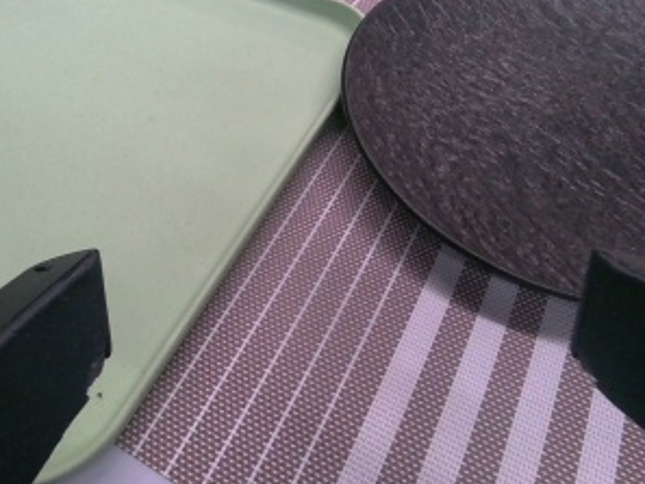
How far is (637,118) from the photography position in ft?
0.759

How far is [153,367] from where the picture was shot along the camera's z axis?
15.8 cm

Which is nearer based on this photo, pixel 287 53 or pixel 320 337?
pixel 320 337

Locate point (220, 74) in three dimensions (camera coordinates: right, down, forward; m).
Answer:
(-0.054, -0.088, 0.244)

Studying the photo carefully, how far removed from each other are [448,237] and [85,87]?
7.70 inches

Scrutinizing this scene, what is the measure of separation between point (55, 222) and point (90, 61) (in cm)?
10.2

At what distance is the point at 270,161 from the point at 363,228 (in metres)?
0.054

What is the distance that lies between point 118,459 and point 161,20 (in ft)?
0.754

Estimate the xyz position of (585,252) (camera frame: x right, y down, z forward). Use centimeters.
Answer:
(10.0, 0.4, 18.7)

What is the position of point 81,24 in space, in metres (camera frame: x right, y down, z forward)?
(-0.138, -0.124, 0.259)

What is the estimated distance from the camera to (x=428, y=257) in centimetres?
19.9

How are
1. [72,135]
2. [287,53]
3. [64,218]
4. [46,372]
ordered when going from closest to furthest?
[46,372] → [64,218] → [72,135] → [287,53]

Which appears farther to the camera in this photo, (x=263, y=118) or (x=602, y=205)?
(x=263, y=118)

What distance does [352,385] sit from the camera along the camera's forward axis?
0.170m

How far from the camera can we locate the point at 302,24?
0.266 meters

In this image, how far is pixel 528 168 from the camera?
21.2 centimetres

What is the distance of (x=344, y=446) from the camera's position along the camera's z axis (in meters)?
0.160

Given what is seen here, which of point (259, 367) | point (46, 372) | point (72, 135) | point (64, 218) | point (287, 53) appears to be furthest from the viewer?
point (287, 53)

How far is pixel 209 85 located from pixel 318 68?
5.8cm

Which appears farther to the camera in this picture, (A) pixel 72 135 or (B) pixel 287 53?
(B) pixel 287 53

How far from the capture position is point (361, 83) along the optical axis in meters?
0.218

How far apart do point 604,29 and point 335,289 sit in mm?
207

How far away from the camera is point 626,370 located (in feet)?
0.263
